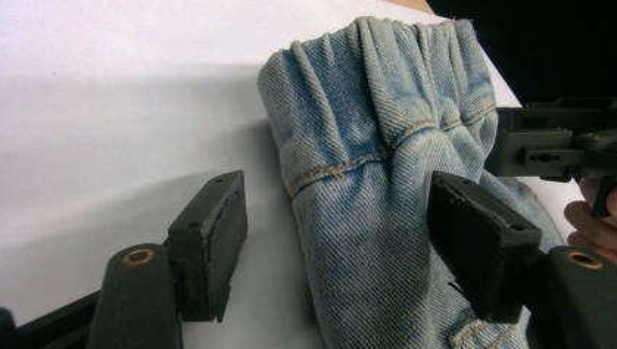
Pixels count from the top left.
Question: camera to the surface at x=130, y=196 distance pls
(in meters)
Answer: Approximately 0.101 meters

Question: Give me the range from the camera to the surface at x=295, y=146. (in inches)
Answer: Approximately 4.2 inches

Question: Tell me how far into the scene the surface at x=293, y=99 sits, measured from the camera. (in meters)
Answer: Approximately 0.109 meters

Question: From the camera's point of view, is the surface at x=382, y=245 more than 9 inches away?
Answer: No

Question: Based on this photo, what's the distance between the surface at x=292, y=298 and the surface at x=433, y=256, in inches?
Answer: Approximately 2.0 inches

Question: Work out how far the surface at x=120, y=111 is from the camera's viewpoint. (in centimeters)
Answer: Approximately 11.2 centimeters

